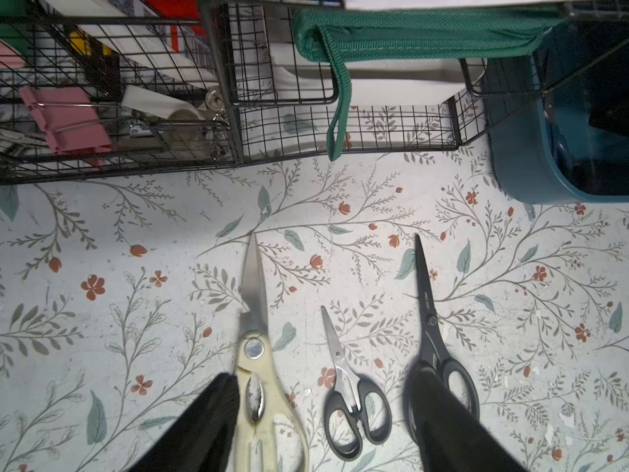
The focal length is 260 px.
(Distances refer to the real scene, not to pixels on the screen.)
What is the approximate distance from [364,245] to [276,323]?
10.2 centimetres

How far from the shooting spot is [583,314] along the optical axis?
277 millimetres

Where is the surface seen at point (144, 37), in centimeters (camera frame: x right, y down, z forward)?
(-10.2, -11.2, 16.2)

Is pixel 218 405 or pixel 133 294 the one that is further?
pixel 133 294

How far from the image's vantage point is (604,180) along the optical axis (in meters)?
0.28

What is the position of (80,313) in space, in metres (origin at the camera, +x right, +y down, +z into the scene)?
(-0.176, 0.055, 0.204)

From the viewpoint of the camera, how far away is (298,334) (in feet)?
0.75

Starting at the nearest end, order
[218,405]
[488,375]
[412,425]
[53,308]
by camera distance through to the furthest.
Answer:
1. [218,405]
2. [53,308]
3. [412,425]
4. [488,375]

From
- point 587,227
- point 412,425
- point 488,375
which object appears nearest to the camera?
point 412,425

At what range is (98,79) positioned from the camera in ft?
0.68

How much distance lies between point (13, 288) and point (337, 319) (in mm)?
246

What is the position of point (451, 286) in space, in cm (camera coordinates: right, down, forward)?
(13.4, 4.6, 25.6)

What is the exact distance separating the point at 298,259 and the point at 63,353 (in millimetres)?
185

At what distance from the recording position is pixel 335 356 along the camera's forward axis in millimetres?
228

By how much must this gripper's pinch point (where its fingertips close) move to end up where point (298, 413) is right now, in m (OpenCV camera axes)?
(-0.016, 0.089, 0.127)

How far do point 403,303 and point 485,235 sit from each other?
0.366 feet

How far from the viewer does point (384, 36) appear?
153mm

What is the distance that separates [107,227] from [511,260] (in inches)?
14.71

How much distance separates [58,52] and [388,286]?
329 mm

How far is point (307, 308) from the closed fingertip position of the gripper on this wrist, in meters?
0.14

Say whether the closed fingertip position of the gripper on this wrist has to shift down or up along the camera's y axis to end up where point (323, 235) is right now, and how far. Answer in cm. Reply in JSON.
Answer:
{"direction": "up", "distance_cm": 5.1}

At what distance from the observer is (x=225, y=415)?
0.284 feet

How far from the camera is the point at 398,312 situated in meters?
0.24

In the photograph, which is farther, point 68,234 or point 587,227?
point 587,227

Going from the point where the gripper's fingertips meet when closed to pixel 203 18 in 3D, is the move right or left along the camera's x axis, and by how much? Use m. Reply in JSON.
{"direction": "left", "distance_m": 0.042}

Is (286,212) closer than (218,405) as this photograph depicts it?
No

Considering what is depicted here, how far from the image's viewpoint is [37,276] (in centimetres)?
20.2
